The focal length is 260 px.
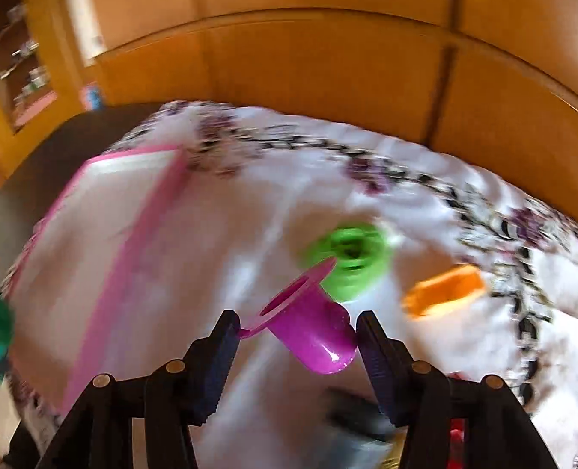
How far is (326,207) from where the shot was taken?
24.2 centimetres

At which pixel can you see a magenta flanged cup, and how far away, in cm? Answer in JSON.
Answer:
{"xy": [312, 331], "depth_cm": 10.2}

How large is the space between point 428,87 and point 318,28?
167 mm

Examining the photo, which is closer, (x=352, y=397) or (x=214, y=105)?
(x=352, y=397)

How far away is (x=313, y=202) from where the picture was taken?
247 mm

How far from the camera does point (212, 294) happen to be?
19.6 cm

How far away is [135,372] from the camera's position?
0.156m

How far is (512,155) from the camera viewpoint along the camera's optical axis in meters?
0.266

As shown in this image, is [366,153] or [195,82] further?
[195,82]

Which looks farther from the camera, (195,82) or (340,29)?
(195,82)

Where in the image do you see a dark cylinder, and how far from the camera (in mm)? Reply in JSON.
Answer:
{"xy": [358, 421], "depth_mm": 102}

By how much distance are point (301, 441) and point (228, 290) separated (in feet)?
0.408

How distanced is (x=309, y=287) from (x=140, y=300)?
0.164 metres

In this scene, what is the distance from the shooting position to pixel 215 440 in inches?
5.12

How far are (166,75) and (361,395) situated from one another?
0.625 meters

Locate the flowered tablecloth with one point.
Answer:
(517, 331)

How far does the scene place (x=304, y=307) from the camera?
10.4cm

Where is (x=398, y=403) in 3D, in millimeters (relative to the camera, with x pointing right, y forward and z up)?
(33, 62, -51)

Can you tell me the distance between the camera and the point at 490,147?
0.280 meters

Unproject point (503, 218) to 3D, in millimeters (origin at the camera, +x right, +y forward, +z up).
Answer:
(236, 220, 21)
